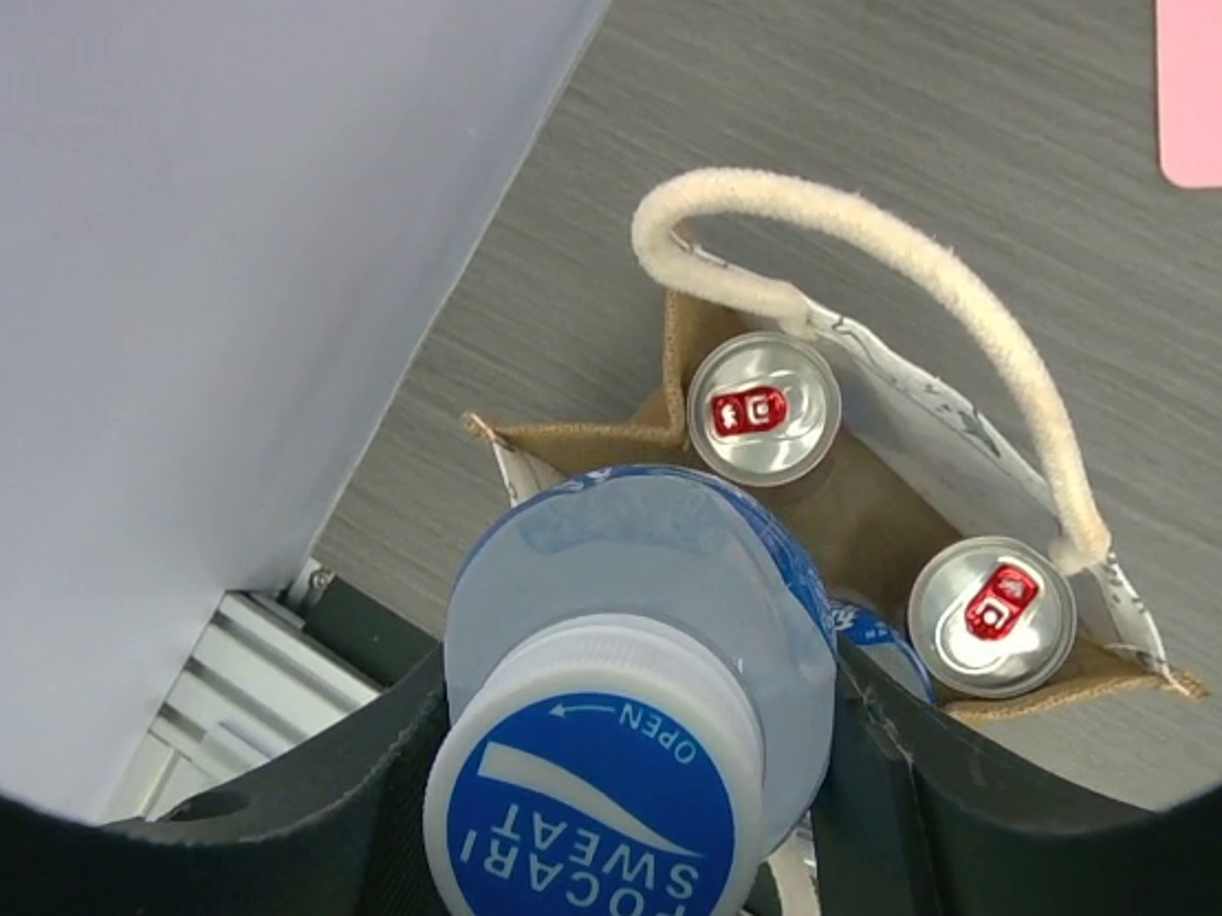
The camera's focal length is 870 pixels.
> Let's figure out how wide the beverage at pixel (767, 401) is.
About 5.0 centimetres.
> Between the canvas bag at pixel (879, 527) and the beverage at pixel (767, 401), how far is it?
About 14.7 centimetres.
